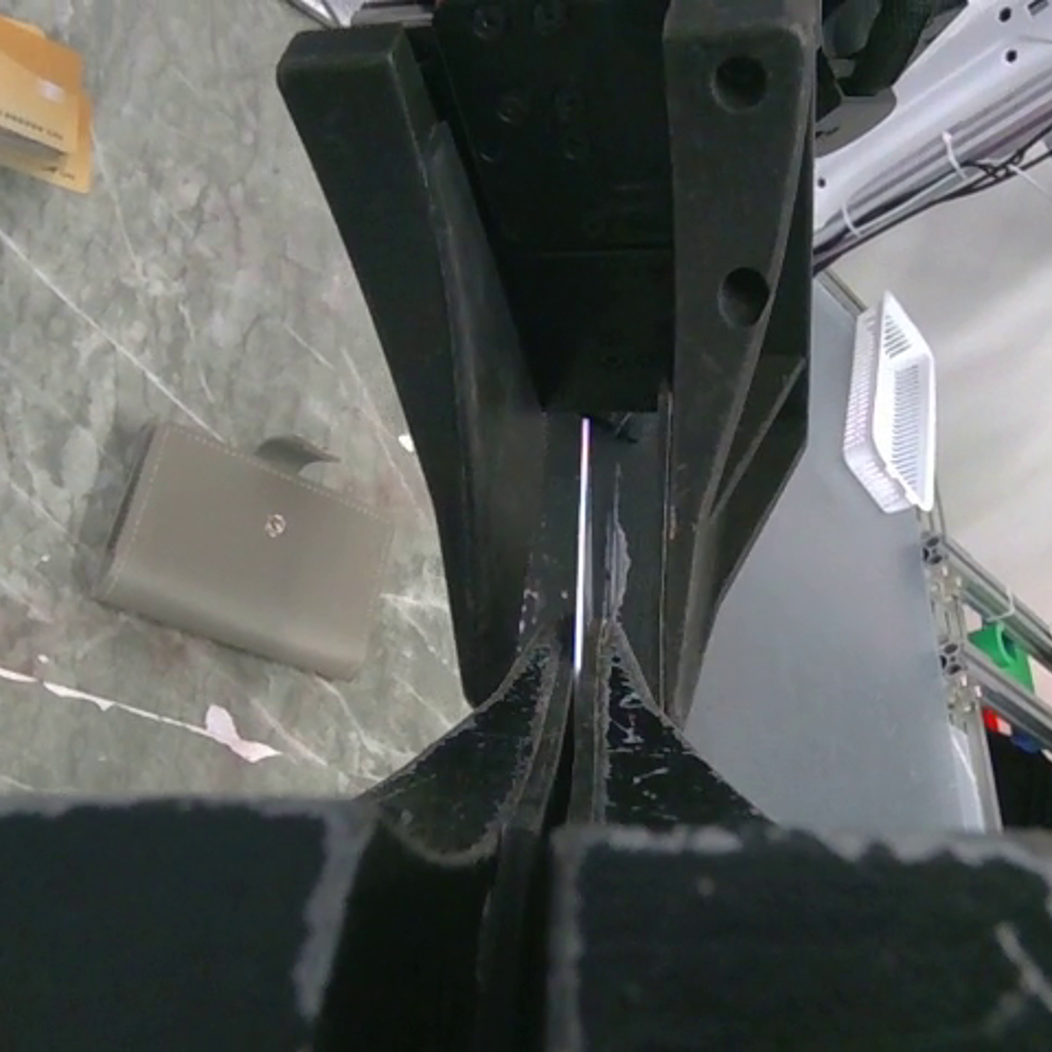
Width across the grey card holder near (244, 557), please. [cm]

10.3

How far is the grey card holder near (244, 557) from me, looking through this camera? [cm]

36.4

